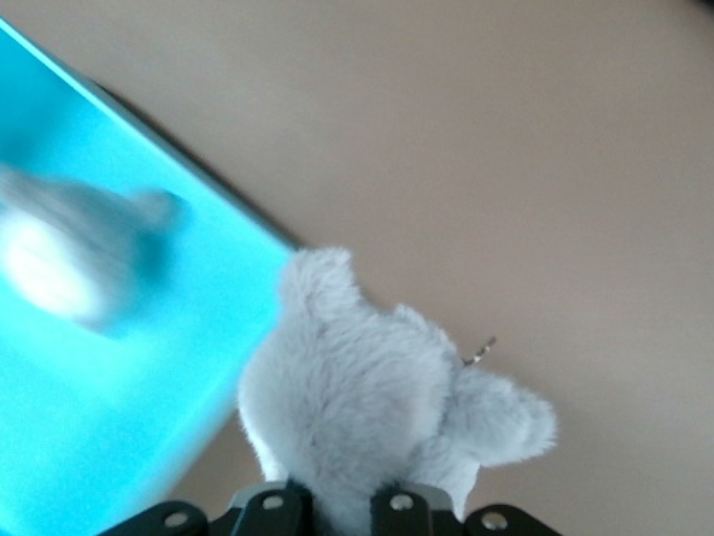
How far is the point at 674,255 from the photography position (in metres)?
0.38

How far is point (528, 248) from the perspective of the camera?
38.5 cm

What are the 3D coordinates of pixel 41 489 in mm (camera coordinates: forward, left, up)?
(413, 232, -164)

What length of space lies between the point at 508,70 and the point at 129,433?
37.6 centimetres

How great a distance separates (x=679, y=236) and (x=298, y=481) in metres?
0.36

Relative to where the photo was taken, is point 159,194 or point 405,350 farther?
point 159,194

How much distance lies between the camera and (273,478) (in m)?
0.13

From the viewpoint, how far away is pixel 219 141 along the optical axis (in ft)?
1.29

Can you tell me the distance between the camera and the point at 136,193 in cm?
39.1

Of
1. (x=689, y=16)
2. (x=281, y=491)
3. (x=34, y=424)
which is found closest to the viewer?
(x=281, y=491)

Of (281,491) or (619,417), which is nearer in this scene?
(281,491)

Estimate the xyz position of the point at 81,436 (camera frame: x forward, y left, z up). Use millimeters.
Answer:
(409, 201, -123)

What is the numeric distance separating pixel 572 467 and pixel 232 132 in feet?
1.13

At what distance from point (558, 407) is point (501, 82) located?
0.23 meters

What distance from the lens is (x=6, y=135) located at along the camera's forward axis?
39.2cm

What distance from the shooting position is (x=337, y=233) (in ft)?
1.29

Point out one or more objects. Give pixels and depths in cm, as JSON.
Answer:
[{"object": "small grey plush toy", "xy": [368, 404], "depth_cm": 13.2}, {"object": "light blue rectangular plastic container", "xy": [141, 396], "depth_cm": 40.5}]

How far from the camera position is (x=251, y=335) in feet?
1.30
